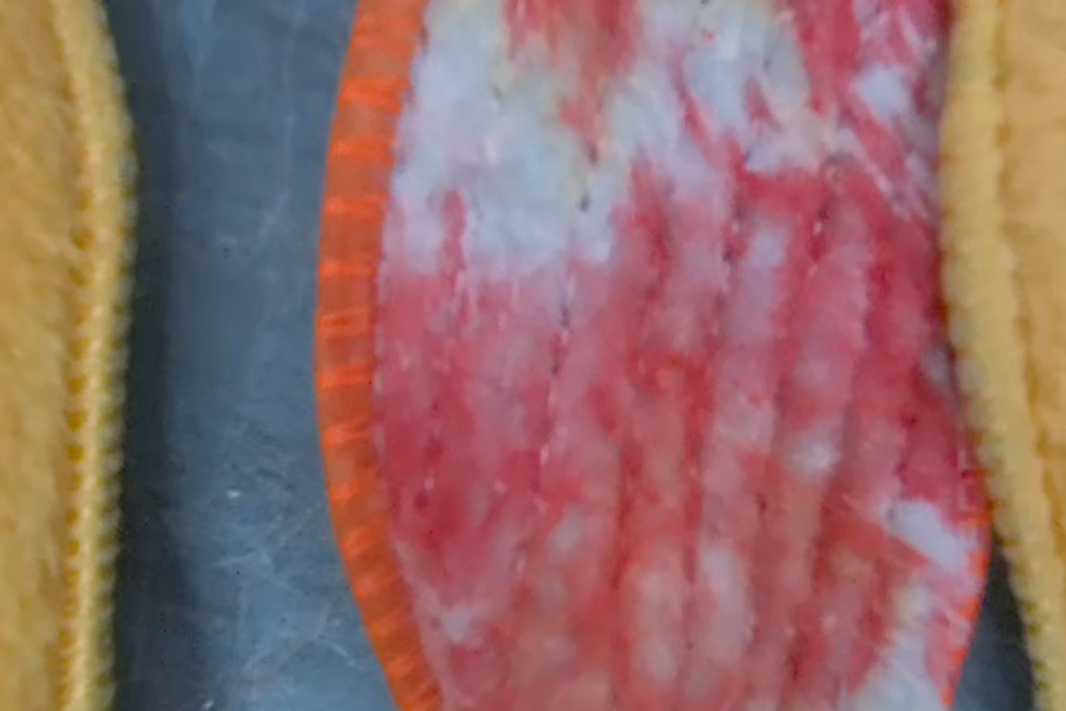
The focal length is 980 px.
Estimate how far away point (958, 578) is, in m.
0.10
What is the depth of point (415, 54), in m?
0.08
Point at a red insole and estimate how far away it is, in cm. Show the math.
Location: (656, 499)
Opposite edges: (321, 391), (949, 370)
Apparent size = sqrt((949 - 321)^2 + (391 - 370)^2) = 628 px
Actual size: about 6.0 cm
Distance from the camera = focal length * actual size / apparent size = 980 * 6.0 / 628 = 9.4 cm
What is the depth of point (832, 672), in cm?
9.2
